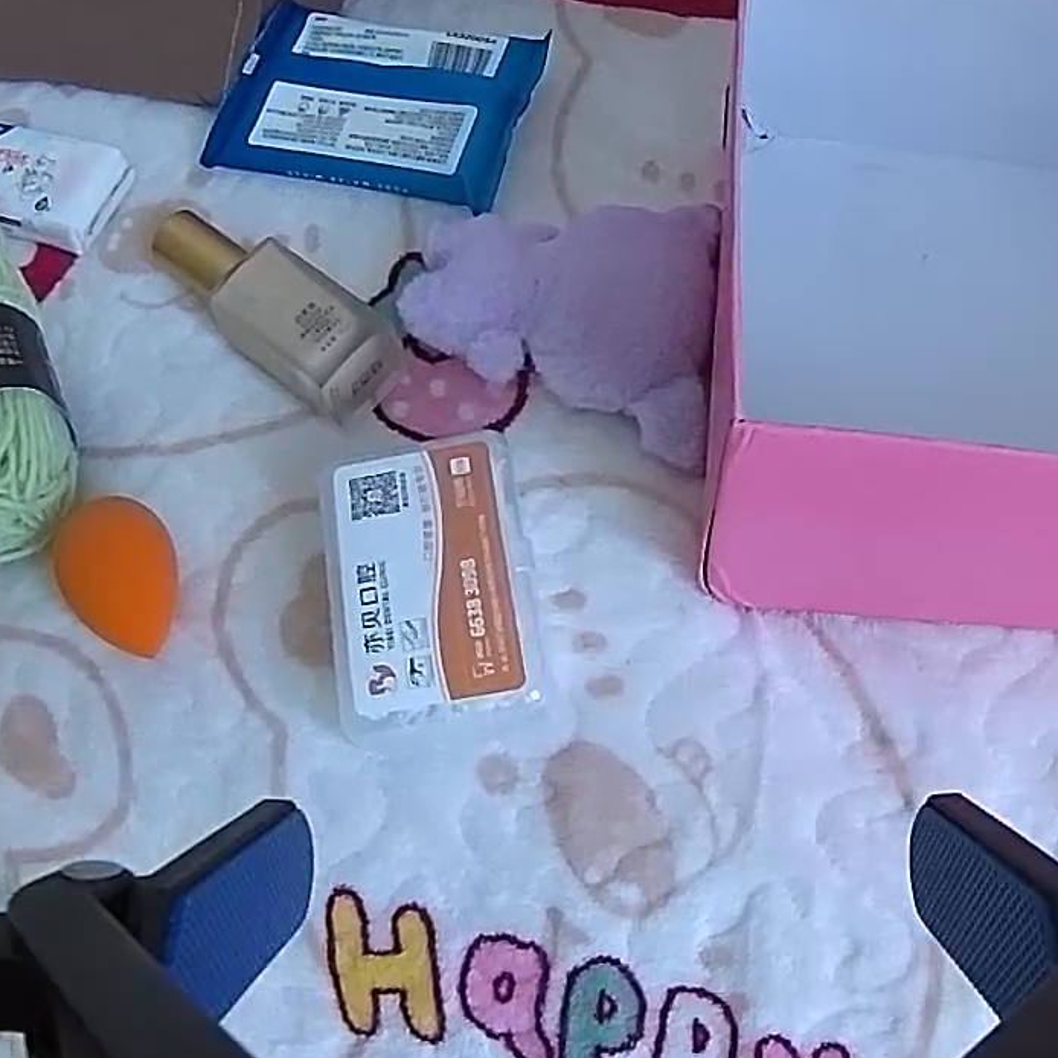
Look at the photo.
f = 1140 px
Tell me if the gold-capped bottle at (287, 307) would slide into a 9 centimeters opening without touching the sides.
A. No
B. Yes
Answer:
B
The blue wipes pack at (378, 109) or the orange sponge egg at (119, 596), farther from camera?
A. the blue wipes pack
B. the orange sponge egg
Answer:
A
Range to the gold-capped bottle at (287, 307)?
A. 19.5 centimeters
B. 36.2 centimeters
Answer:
B
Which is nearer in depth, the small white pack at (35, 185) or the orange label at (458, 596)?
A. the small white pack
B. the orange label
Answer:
B
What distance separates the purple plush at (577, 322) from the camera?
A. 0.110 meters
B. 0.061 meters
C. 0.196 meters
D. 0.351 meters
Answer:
D
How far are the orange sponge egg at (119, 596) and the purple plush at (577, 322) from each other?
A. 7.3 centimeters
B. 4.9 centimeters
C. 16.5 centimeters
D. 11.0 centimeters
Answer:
C
